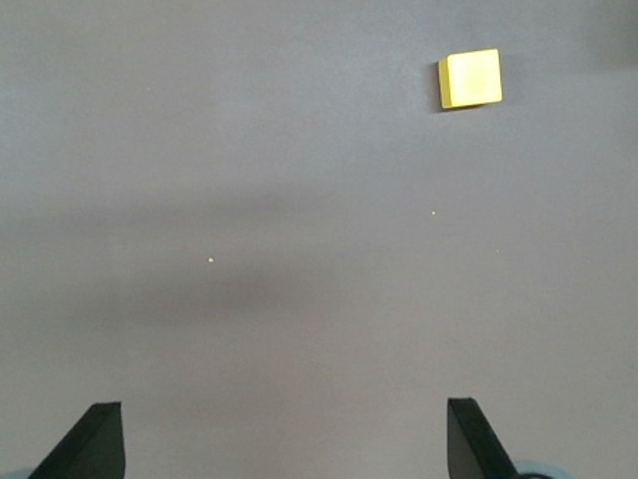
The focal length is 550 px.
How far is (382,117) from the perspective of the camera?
0.57m

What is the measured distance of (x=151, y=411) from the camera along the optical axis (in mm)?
642

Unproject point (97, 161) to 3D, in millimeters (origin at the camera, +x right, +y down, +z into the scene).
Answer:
(-237, -84, 583)

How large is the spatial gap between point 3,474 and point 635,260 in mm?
765

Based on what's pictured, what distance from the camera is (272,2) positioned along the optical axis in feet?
1.80

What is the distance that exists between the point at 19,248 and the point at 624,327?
67.7 centimetres

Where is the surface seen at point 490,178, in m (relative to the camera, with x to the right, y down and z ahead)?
(0.183, -0.066, 0.583)

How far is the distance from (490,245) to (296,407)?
0.28 meters

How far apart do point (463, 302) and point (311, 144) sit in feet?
0.79

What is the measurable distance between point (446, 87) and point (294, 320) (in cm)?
29.6

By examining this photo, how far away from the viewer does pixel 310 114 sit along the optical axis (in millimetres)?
571

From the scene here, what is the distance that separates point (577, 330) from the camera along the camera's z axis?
61.6 cm

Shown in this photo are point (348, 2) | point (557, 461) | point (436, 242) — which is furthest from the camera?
point (557, 461)

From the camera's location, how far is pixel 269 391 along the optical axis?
0.64m

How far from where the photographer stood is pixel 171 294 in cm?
61.3

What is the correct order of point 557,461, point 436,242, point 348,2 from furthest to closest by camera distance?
point 557,461 > point 436,242 > point 348,2

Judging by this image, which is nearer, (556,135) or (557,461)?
(556,135)

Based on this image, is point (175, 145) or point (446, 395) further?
point (446, 395)

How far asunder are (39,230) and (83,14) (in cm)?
23.5

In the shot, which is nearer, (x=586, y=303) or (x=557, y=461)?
(x=586, y=303)

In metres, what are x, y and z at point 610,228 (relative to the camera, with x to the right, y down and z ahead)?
(0.316, -0.013, 0.592)

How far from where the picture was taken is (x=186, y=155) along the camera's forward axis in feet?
1.91

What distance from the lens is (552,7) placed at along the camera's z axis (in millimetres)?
546
